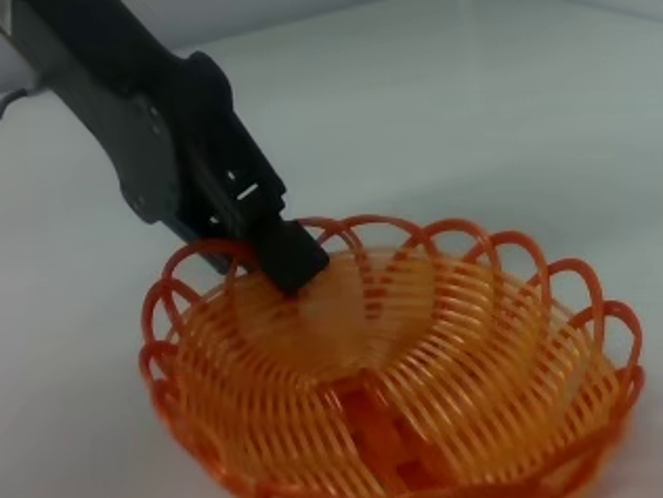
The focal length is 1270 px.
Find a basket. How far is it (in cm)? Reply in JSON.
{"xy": [418, 415], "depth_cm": 36.0}
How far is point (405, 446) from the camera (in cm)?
34.7
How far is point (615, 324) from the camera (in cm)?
40.9
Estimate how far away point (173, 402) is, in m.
0.323
